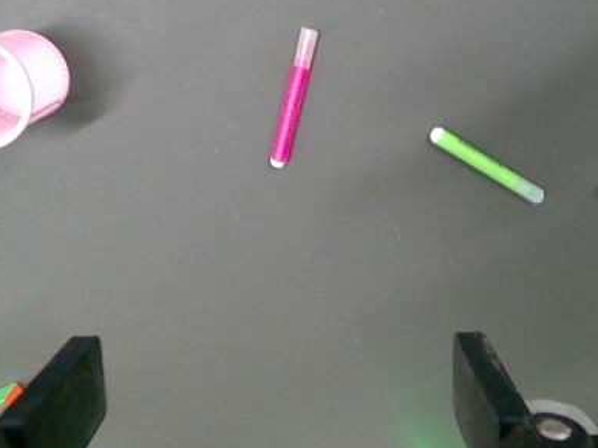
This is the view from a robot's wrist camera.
Query: distance gripper fingertips→the pink marker at (299, 79)? Reply in plain English.
Result: The straight-line distance between the gripper tips and the pink marker at (299, 79) is 41 centimetres.
